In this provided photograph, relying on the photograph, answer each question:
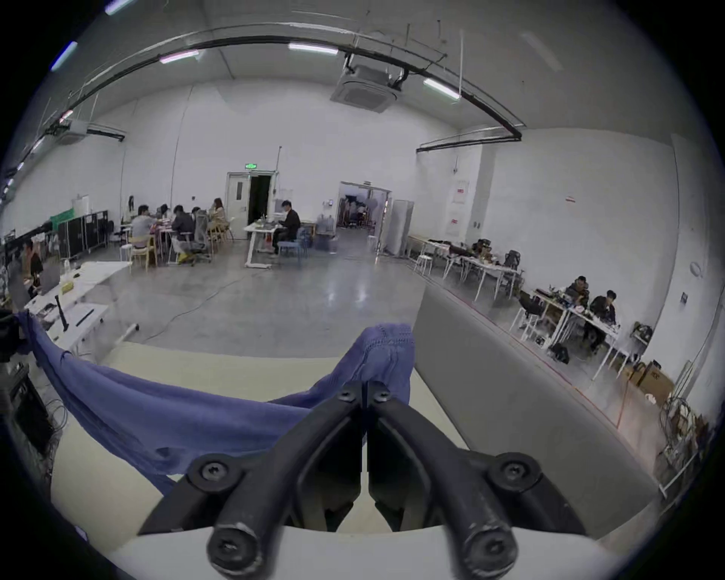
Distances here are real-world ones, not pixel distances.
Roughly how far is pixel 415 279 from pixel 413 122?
5688 millimetres

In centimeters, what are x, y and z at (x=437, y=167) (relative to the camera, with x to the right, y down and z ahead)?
(277.5, -450.7, 678.0)

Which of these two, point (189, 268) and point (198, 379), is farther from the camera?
point (189, 268)

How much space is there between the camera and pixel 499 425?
58.9 cm

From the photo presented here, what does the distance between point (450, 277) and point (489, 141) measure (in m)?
3.737

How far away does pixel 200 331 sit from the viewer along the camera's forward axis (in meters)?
1.834

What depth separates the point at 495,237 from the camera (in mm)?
6221

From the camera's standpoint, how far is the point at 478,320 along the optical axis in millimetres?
792

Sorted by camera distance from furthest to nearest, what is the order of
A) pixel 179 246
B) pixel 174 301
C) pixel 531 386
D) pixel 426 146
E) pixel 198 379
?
pixel 426 146
pixel 179 246
pixel 174 301
pixel 198 379
pixel 531 386

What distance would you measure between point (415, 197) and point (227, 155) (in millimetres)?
6380

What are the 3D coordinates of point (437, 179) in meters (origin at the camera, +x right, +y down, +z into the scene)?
(2.789, -4.082, 6.974)

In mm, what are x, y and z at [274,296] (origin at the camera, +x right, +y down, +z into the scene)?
(-1263, 88, 2919)

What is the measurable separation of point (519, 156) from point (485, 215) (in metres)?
2.504

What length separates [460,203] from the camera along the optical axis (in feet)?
22.519

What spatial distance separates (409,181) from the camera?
22.101ft

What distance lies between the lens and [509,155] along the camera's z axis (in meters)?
5.171

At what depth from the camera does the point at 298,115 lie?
484.8 cm

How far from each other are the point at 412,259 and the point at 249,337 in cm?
570.2

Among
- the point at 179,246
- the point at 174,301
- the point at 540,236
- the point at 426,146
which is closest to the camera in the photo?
the point at 174,301

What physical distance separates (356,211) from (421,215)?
240.9 centimetres

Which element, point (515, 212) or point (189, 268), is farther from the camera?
point (515, 212)

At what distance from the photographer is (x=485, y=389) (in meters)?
0.693

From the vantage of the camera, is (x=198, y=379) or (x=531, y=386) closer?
(x=531, y=386)
